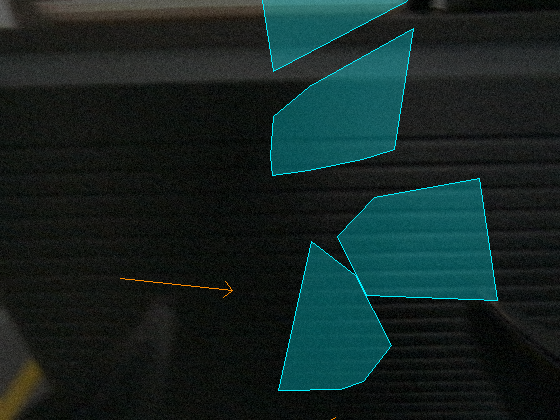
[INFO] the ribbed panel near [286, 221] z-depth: 32 cm
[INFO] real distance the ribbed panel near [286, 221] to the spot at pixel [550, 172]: 22 cm
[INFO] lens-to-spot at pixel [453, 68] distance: 26 cm
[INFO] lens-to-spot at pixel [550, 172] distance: 29 cm
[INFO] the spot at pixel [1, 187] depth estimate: 32 cm
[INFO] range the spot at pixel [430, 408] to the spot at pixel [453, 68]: 39 cm
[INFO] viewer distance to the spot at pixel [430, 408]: 43 cm
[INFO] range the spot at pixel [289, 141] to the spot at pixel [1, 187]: 25 cm
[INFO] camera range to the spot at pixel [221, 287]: 36 cm
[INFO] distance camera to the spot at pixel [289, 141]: 29 cm
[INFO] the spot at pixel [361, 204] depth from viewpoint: 31 cm
